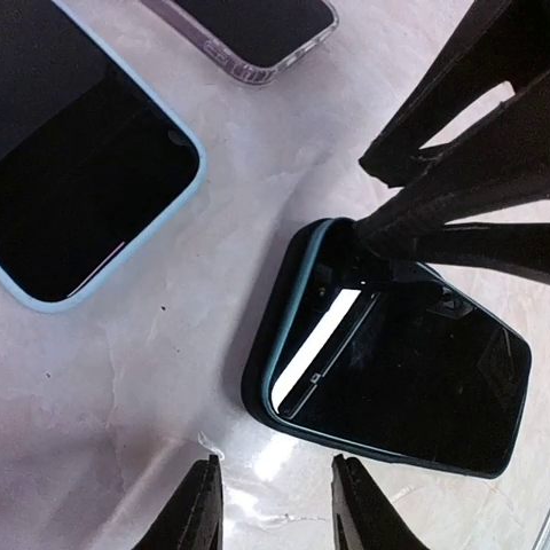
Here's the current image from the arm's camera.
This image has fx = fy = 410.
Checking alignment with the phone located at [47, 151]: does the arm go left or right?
Left.

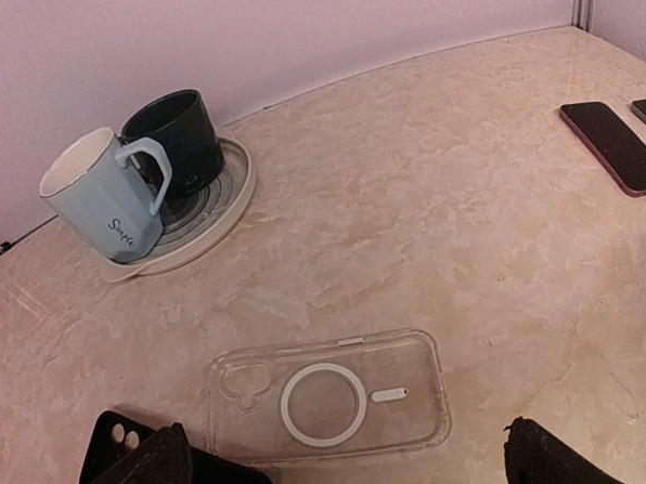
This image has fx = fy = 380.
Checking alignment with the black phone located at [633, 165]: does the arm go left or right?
Right.

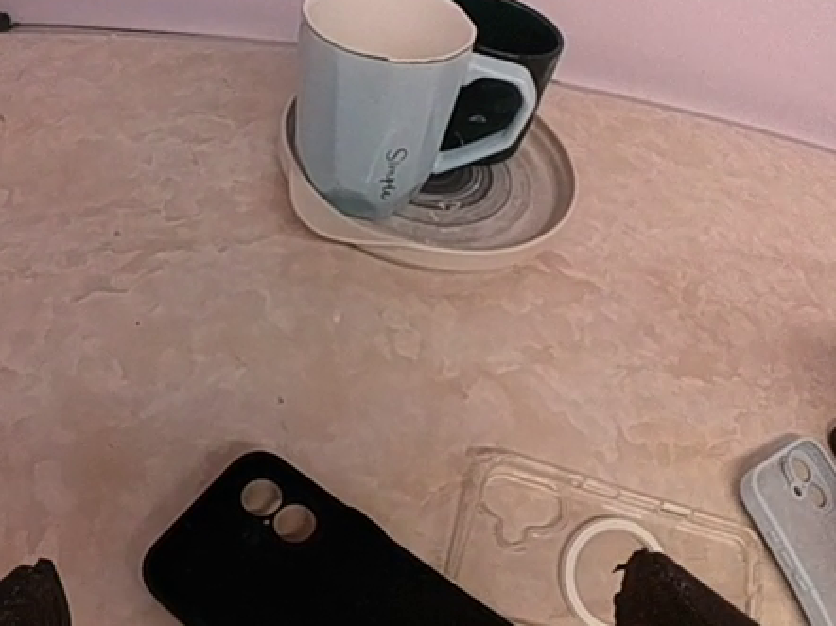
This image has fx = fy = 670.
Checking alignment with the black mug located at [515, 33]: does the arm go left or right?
Right.

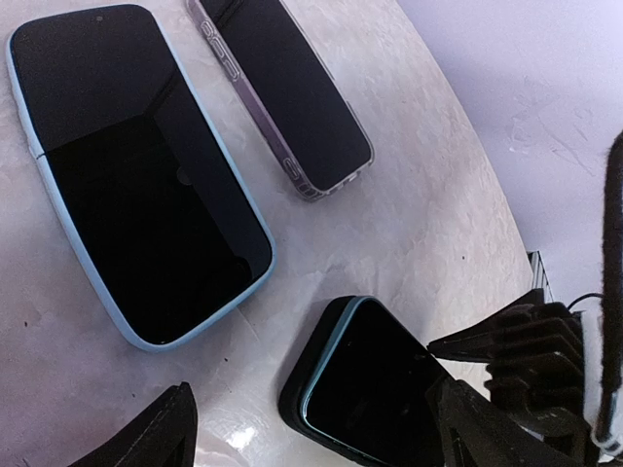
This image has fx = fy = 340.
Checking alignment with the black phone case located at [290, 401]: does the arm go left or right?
Left.

